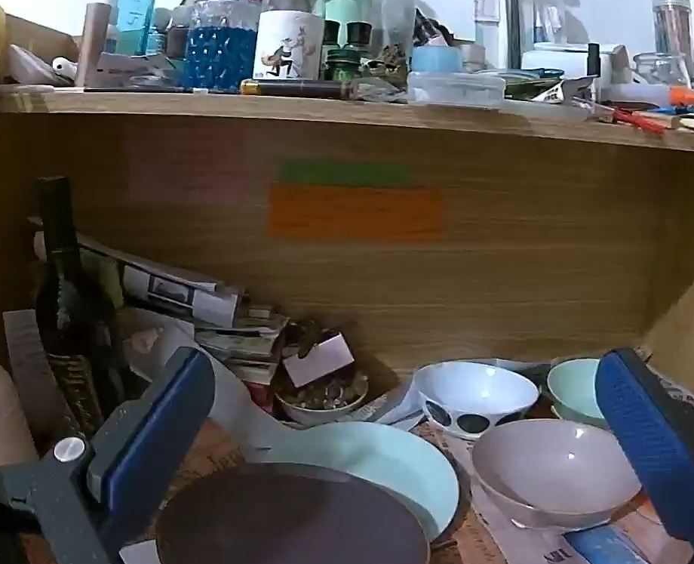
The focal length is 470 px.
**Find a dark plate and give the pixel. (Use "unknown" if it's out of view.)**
[293, 550]

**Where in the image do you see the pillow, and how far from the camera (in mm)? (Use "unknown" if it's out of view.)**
unknown

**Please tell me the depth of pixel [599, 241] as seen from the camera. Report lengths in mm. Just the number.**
536

